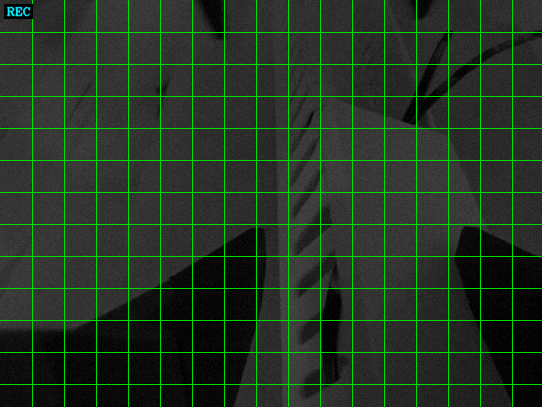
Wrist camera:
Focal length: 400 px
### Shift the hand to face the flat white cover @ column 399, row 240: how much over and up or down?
right: 0.8cm, then up: 0.7cm

